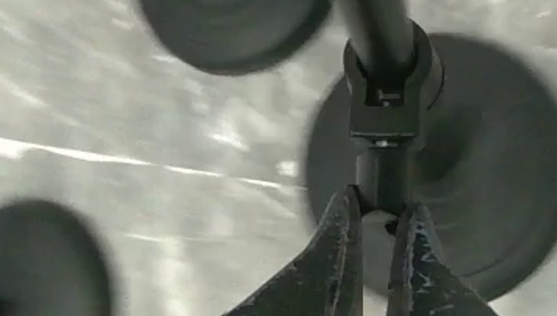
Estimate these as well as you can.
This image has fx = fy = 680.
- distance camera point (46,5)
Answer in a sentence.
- The depth is 39.5 cm.
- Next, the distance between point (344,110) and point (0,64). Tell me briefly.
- Close to 20.5 cm.
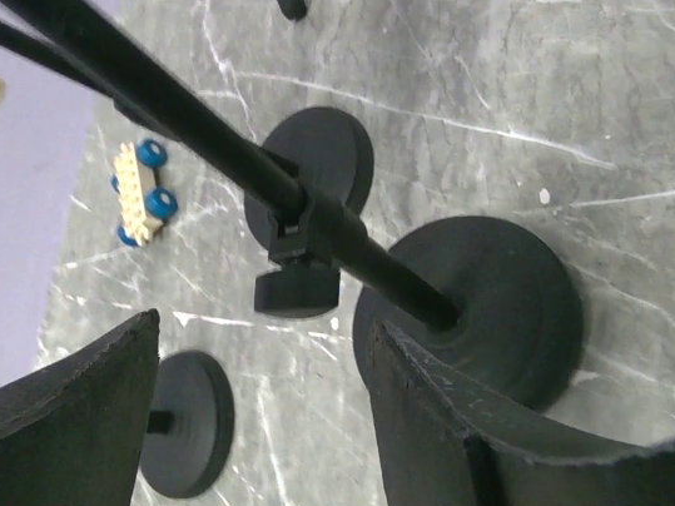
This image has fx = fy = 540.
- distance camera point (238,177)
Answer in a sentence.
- The depth is 14.8 cm.
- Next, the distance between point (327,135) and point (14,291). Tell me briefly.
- Close to 46.0 cm.
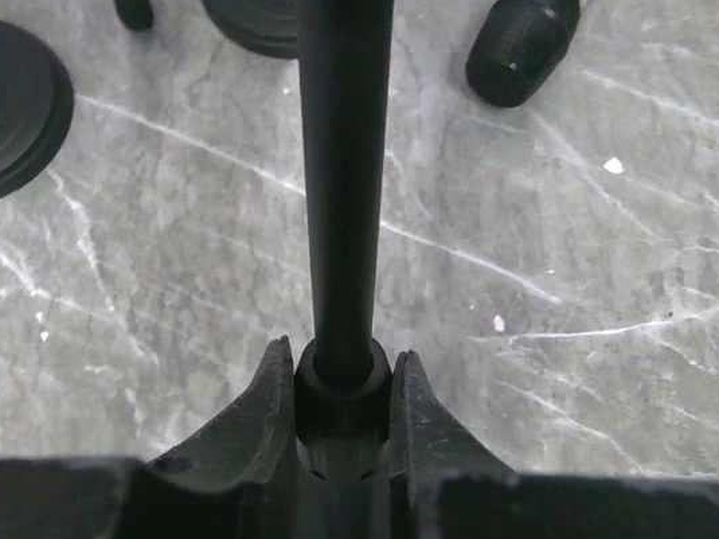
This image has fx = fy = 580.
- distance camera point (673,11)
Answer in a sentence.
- The depth is 32.8 cm.
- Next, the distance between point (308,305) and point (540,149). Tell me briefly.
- Close to 14.8 cm.
